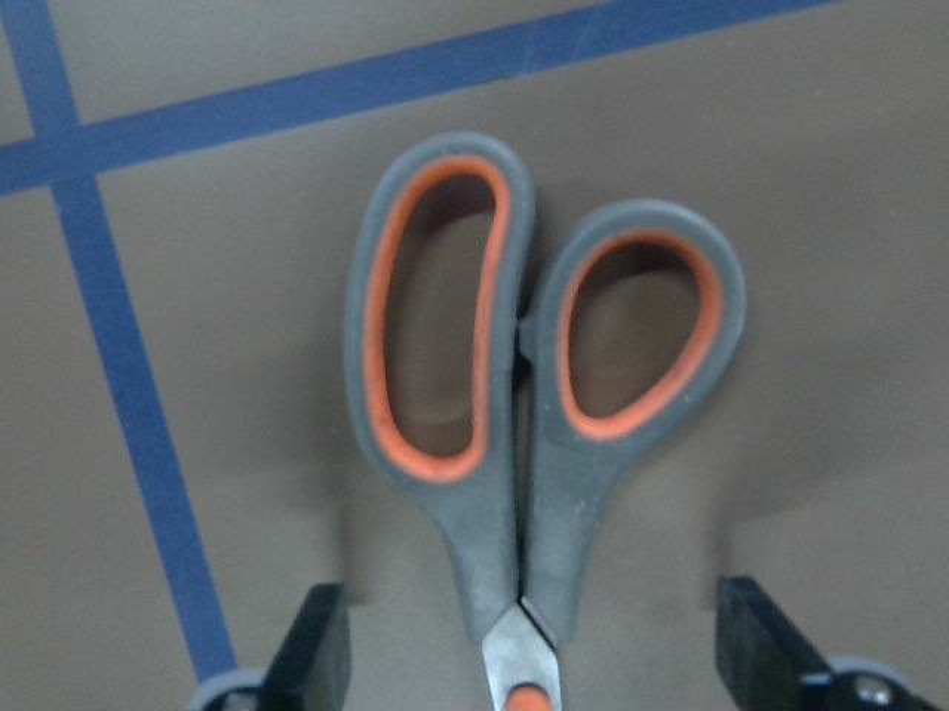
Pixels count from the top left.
| the handle at (466, 488) left-right offset from the fingertips (metres) | 0.014 left |
| wrist-cam vertical offset from the gripper axis to the handle at (466, 488) (metres) | 0.033 up |
